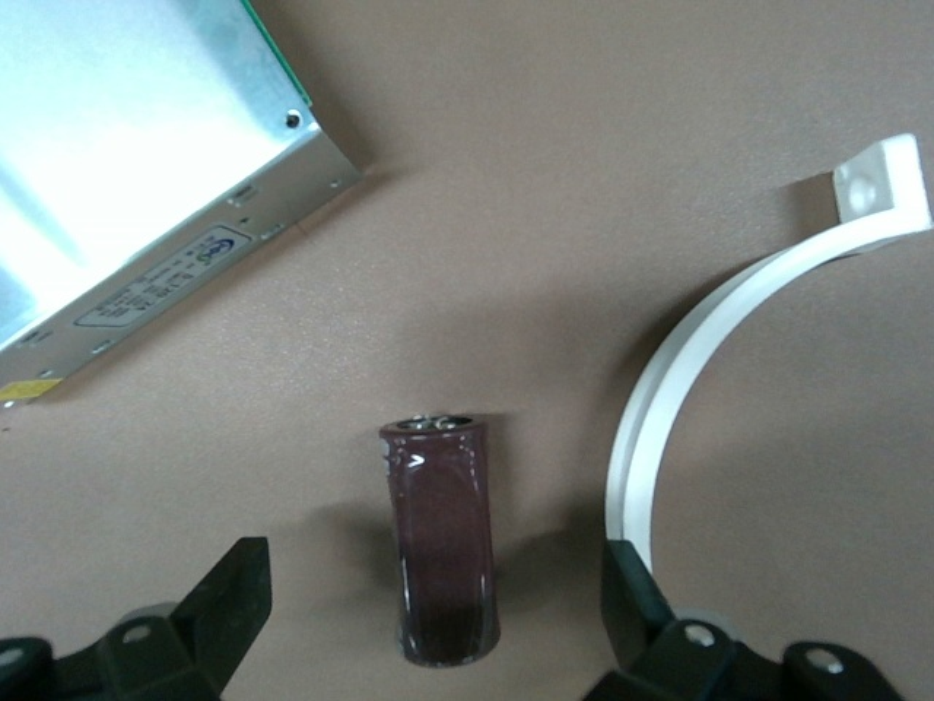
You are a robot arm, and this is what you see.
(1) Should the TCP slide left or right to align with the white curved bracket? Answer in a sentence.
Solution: Relative to my fingers, the white curved bracket is on my right.
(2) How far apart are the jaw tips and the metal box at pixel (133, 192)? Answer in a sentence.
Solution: The Euclidean distance from the gripper fingertips to the metal box is 0.127 m.
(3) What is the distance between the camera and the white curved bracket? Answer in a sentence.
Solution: The white curved bracket sits 0.141 m from the camera.
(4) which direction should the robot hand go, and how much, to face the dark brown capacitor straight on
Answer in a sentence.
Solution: To line the gripper up with the dark brown capacitor, it should move 0.002 m right and 0.014 m up.
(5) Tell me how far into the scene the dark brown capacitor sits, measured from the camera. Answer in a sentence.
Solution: Looking through the camera, the dark brown capacitor is about 0.148 m away.
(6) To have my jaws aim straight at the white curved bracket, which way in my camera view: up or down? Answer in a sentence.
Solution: To line up on the white curved bracket, the camera view shows the gripper should go up.
